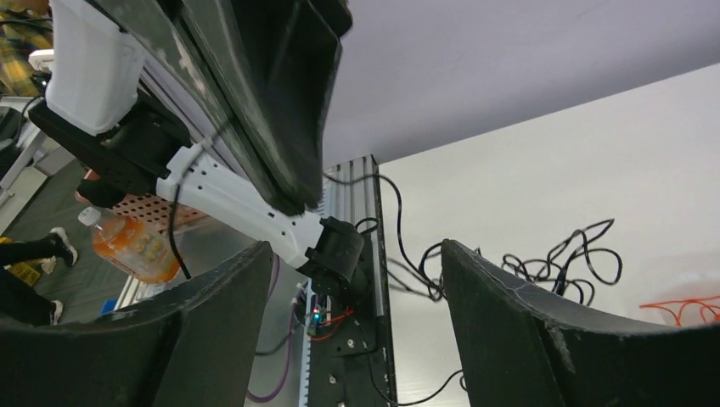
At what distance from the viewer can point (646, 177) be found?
51.3 centimetres

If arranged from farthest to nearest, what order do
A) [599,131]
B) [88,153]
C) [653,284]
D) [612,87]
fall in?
[612,87] → [599,131] → [653,284] → [88,153]

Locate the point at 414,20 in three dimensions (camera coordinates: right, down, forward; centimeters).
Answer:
(9.0, -29.3, 58.0)

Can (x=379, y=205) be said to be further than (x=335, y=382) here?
Yes

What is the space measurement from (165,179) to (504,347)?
15.96 inches

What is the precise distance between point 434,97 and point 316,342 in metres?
0.472

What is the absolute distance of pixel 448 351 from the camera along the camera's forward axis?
468mm

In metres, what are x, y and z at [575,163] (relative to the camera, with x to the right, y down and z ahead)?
(0.341, -0.065, 0.573)

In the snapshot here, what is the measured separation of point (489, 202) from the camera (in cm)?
58.8

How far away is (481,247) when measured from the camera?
54.5 centimetres

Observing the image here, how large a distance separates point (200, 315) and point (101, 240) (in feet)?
2.348

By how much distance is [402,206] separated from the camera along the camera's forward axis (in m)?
0.652

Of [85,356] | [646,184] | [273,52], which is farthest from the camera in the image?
[646,184]

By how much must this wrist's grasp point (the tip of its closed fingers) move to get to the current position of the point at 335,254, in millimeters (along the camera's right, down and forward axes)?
(-27, 46, 313)

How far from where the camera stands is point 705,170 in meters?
0.490

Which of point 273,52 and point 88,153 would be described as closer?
point 273,52

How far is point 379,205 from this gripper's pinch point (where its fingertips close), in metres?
0.527

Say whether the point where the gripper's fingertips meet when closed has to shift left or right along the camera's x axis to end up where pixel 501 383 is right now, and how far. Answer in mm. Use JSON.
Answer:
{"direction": "right", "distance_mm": 35}

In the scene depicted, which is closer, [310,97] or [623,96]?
[310,97]

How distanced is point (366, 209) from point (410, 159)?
13.6 cm

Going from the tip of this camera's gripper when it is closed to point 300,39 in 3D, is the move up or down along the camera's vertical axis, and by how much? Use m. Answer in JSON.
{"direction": "up", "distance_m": 0.081}

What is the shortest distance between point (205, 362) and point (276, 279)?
585mm

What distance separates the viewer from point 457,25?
1.922ft

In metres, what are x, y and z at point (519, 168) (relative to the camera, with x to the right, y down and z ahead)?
(0.268, -0.061, 0.608)

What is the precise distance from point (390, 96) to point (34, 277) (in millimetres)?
3056

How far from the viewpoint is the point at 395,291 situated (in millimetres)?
551

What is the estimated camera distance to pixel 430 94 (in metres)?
0.676
